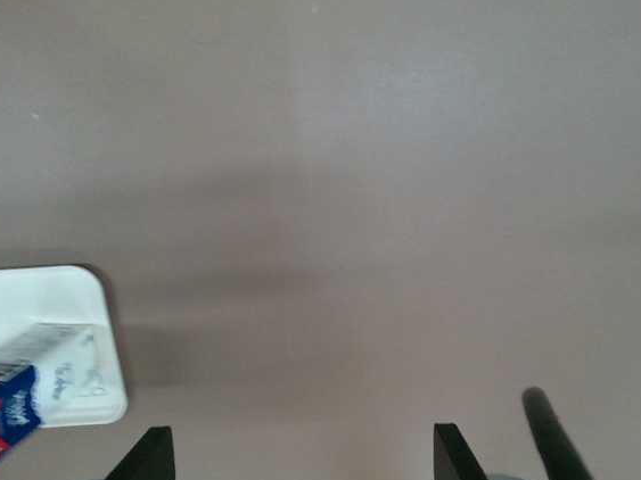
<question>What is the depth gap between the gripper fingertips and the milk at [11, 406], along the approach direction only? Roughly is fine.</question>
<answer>Approx. 25 cm.</answer>
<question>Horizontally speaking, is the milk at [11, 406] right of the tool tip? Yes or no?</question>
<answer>no</answer>
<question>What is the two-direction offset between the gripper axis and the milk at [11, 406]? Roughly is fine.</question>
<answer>30 cm to the left; 10 cm down.</answer>
